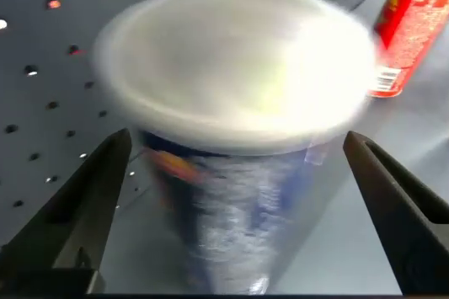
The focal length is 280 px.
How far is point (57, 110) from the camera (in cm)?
17.8
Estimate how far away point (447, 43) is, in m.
0.485
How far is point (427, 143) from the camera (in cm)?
33.2
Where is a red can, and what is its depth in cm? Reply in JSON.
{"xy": [414, 16], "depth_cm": 29.0}
